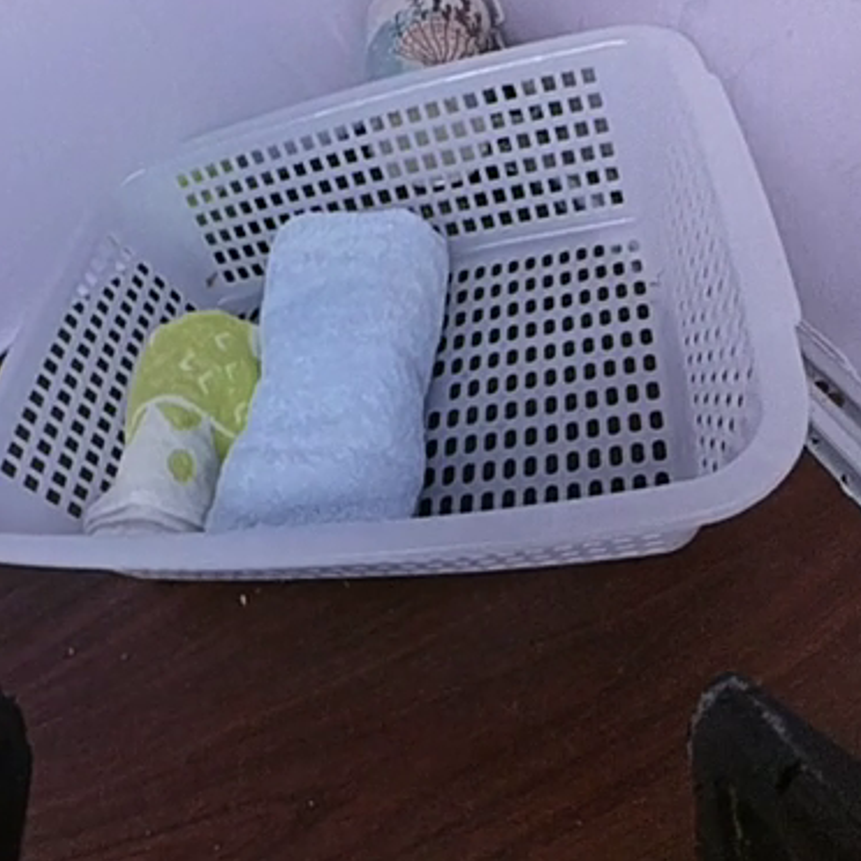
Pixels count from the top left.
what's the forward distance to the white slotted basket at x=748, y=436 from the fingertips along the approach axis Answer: 11.6 centimeters
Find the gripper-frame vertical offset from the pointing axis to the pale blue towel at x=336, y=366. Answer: down 7.1 centimeters
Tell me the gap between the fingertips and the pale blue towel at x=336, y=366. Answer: 25.2 centimeters
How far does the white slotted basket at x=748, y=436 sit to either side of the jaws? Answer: right 11.8 centimeters
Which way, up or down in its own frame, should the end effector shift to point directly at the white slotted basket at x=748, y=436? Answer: down
